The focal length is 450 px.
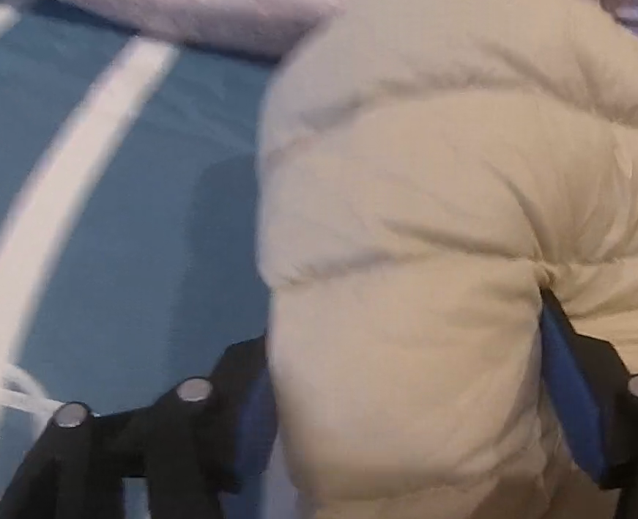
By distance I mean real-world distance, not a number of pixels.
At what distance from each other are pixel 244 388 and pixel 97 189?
0.457ft

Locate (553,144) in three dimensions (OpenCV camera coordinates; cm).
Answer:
(6.1, -3.0, 10.5)

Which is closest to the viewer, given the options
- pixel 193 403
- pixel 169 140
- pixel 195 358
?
pixel 193 403

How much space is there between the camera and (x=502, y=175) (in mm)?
99

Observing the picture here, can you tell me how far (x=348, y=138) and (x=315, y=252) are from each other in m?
0.03

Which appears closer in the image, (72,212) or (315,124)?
(315,124)

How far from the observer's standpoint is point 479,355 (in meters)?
0.09

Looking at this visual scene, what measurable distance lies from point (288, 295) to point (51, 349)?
108 millimetres

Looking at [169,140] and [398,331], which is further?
[169,140]

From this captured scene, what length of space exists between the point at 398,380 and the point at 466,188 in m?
0.04

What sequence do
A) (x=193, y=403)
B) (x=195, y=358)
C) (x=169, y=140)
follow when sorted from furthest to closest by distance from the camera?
(x=169, y=140)
(x=195, y=358)
(x=193, y=403)

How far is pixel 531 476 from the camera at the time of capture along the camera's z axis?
0.09m

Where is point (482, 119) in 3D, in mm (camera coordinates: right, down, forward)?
(40, -35, 104)

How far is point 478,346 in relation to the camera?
0.09m

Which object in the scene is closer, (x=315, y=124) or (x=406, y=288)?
(x=406, y=288)

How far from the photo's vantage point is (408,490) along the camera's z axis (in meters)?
0.09

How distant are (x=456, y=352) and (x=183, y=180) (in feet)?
0.51

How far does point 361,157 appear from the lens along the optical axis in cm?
10.7

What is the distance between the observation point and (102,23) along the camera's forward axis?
236 mm

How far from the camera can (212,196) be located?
20.4cm

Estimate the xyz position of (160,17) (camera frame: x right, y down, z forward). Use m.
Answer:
(-0.100, -0.134, 0.227)

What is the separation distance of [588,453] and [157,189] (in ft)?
0.62

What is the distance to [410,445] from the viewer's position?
87 millimetres
